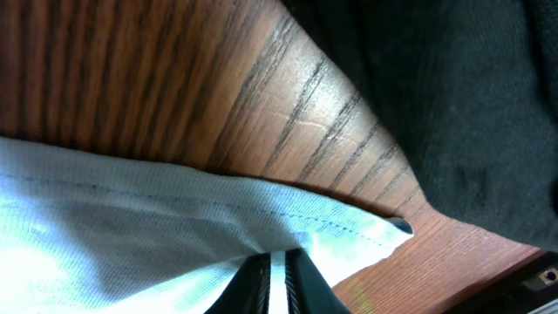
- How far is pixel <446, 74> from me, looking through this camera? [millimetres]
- around 60 mm
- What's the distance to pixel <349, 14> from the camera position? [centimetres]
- around 5.1 cm
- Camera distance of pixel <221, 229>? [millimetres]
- around 78 mm
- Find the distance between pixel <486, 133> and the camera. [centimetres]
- around 7.5 cm
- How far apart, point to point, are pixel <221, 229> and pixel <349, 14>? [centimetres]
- around 6.1 cm
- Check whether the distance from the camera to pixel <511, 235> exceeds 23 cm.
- no
